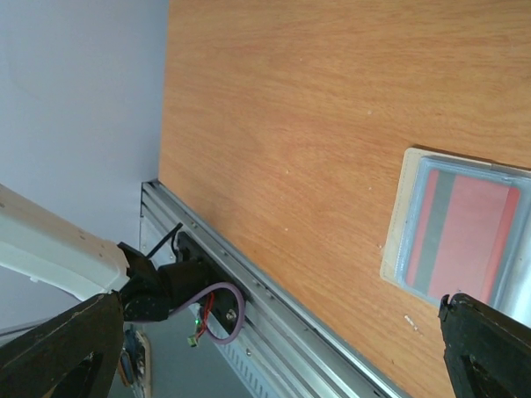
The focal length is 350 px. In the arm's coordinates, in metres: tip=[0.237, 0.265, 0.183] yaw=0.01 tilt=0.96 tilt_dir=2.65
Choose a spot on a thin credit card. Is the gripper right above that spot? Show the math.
Thin credit card: pixel (468, 213)
Where the gripper would land: (506, 239)
Offset right in the image ≈ -0.021 m
Offset up in the image ≈ 0.013 m
Image right, in the arm's axes = (cos(yaw), sin(yaw)) = (cos(0.01), sin(0.01)) = (1.000, 0.010)
Image up, in the arm's axes = (-sin(yaw), cos(yaw)) = (-0.010, 1.000)
Move = offset right · image right + offset up · image up = -0.021 · (1.000, 0.010) + 0.013 · (-0.010, 1.000) = (-0.021, 0.013) m
Target = tip + move = (0.237, 0.265) + (-0.021, 0.013) = (0.216, 0.278) m
Length of the move = √((-0.021)² + 0.013²) = 0.025 m
Lined up (within 0.02 m)? 0.025 ≥ 0.02, so no
